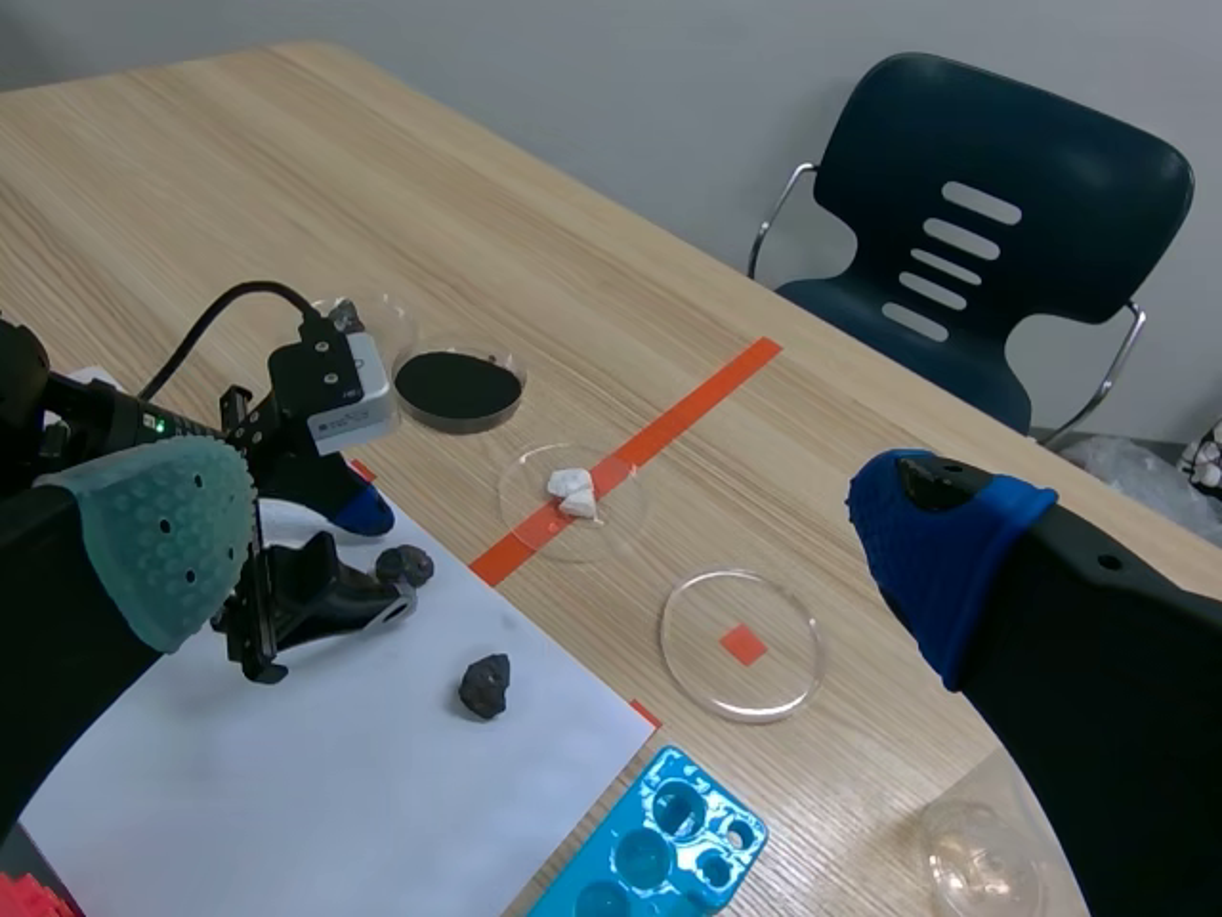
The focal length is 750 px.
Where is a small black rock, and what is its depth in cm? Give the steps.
Pixel: (482, 692)
Edges: (484, 660), (484, 717)
Apparent size = 717 − 660 = 57 px
Real size ≈ 2.7 cm
Depth = focal length × real size ÷ apparent size = 750 × 2.7 ÷ 57 = 35.5 cm
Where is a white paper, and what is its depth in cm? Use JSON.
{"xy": [333, 791], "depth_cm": 32.4}
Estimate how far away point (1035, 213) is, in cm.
99.1
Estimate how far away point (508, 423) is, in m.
0.494
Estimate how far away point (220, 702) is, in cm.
34.2
